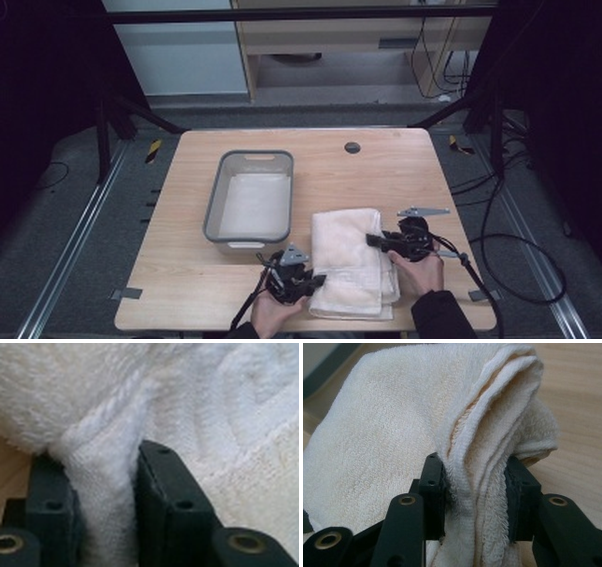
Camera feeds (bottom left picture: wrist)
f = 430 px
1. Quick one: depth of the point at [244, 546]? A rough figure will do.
8 cm
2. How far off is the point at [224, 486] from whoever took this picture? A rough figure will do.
13 cm
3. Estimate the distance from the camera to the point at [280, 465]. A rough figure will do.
14 cm
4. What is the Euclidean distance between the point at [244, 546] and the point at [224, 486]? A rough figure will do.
5 cm
